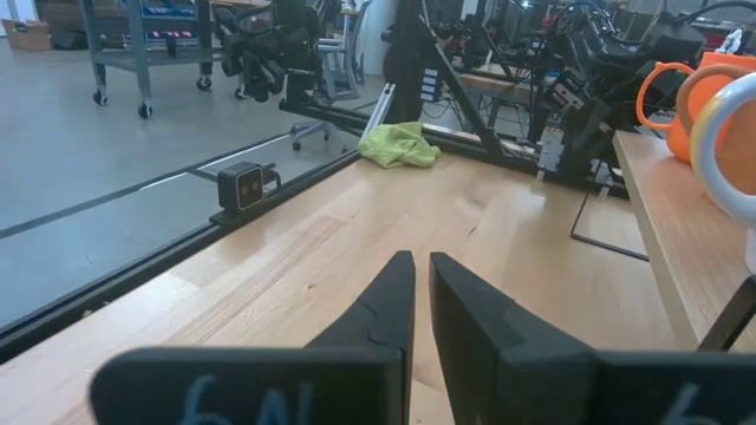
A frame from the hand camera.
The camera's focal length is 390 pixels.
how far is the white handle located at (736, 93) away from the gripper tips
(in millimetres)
approx 159 millimetres

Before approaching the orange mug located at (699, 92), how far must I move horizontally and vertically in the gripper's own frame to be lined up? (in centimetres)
You'd move 21.3 centimetres right and 4.1 centimetres up.

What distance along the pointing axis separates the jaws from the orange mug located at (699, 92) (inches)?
7.2 inches from the fingertips.

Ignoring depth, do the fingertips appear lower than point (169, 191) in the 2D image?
Yes.

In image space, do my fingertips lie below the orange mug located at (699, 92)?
Yes.

